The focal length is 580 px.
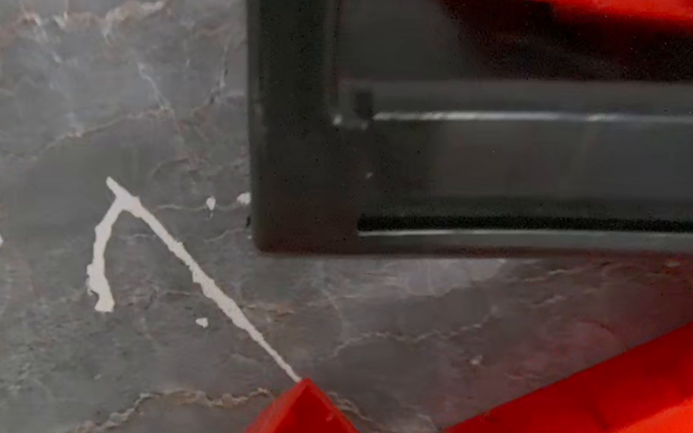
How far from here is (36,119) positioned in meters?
0.113

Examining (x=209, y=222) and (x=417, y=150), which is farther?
(x=209, y=222)

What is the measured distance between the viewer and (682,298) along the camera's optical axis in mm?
127

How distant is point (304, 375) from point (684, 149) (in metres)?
0.073

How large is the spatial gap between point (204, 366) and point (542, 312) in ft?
0.229

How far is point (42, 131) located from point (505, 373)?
0.346 ft

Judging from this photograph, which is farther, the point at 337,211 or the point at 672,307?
the point at 672,307

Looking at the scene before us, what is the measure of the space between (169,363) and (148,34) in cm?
6.4

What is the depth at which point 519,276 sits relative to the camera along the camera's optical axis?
0.405 ft

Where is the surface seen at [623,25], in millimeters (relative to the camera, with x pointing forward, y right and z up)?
(129, 56, 36)

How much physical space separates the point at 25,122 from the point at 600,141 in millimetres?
104

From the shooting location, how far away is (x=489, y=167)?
81mm

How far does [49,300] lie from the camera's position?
11.0 centimetres

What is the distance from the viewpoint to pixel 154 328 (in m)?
0.112

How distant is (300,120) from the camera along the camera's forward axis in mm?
70

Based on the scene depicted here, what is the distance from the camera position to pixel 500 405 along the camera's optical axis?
118 millimetres

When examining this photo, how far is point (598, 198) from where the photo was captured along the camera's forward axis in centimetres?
8.6

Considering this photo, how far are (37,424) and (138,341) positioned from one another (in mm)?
25

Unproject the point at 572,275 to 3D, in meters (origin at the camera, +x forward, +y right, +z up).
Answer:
(0.125, 0.046, -0.012)

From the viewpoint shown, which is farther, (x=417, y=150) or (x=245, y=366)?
(x=245, y=366)

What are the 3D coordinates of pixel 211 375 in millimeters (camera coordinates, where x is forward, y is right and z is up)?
(112, -28, -30)
